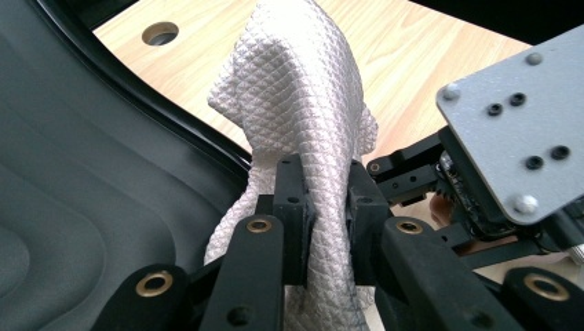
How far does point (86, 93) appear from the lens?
5.32 inches

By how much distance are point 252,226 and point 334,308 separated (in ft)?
0.103

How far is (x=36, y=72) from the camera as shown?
0.429 ft

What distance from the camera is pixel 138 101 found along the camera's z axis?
0.460 feet

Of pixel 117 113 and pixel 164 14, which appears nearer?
pixel 117 113

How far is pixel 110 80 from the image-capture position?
5.45 inches

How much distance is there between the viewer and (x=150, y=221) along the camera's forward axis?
5.55 inches

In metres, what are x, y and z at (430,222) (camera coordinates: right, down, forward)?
(0.125, 0.051, 0.264)

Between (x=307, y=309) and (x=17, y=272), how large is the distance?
120mm

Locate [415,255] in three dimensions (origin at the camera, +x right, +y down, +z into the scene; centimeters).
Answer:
(2.6, 1.9, 6.1)

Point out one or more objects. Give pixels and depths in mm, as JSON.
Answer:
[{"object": "cloth", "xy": [303, 104], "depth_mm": 91}]

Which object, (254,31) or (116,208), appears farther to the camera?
(116,208)

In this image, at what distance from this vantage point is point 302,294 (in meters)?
0.086

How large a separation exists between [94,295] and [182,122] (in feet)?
0.284

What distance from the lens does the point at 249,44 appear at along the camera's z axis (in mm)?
96

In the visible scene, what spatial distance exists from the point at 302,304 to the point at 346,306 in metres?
0.014

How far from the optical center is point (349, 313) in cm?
7.9

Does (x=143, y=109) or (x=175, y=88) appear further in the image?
(x=175, y=88)
